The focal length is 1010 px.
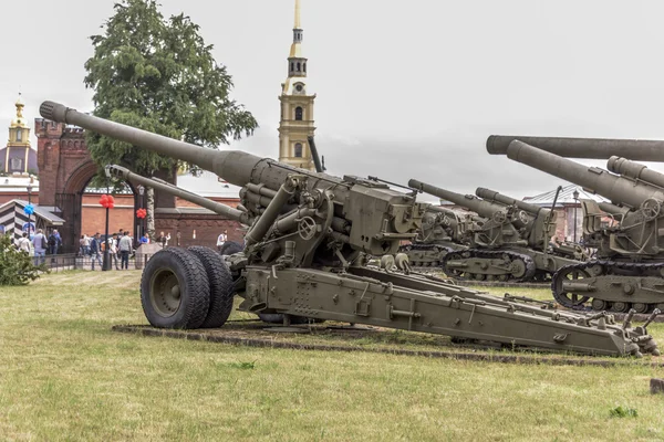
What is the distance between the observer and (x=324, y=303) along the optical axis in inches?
443

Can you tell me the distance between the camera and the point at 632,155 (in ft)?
24.9

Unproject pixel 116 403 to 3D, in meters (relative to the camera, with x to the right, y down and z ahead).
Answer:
(-1.57, 1.34, 7.34)

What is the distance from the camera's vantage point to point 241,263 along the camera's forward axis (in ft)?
40.5

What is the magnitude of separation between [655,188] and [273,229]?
798 cm

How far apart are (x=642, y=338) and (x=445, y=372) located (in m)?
2.34

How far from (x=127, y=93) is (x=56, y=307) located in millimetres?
29714

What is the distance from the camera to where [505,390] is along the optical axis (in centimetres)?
799

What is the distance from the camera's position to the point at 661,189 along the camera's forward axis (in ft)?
55.4

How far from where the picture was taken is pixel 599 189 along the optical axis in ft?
58.3

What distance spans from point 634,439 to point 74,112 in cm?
1142

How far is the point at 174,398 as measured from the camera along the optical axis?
24.9ft

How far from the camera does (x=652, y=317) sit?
32.4 feet

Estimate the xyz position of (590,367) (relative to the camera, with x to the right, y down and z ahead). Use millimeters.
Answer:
(2328, 1321, 9062)

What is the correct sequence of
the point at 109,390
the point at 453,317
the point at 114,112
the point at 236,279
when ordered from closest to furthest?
1. the point at 109,390
2. the point at 453,317
3. the point at 236,279
4. the point at 114,112

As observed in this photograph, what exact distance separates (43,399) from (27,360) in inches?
82.5

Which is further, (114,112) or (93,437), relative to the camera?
(114,112)

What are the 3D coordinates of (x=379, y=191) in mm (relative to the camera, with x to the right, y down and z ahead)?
(534, -333, 11414)

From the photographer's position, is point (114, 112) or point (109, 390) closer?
point (109, 390)

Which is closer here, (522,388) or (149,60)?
(522,388)

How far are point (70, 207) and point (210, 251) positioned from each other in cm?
4505

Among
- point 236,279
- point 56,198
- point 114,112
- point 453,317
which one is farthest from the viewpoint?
point 56,198

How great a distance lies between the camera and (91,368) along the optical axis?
8.98m
